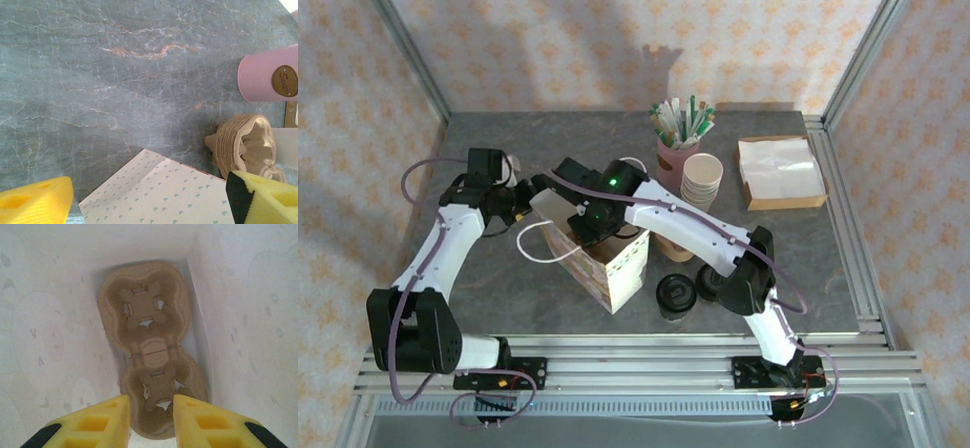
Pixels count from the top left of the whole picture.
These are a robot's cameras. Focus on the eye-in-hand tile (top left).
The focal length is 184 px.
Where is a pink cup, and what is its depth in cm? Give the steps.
Location: (265, 74)
Edge pixels: (267, 51), (268, 101)
Size in pixels = √((268 - 267)² + (101 - 51)²) = 50 px
Actual size ≈ 9.7 cm
Depth = focal length · actual size / size in pixels = 184 · 9.7 / 50 = 35.7 cm
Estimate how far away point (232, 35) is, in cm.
37.3
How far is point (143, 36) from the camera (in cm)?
26.5
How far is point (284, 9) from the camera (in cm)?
48.9
